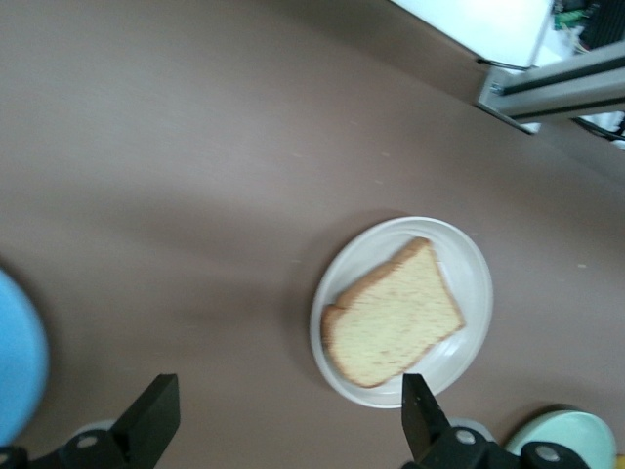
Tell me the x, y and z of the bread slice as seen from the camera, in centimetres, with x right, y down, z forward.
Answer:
[8.3, 7.0, 37.1]
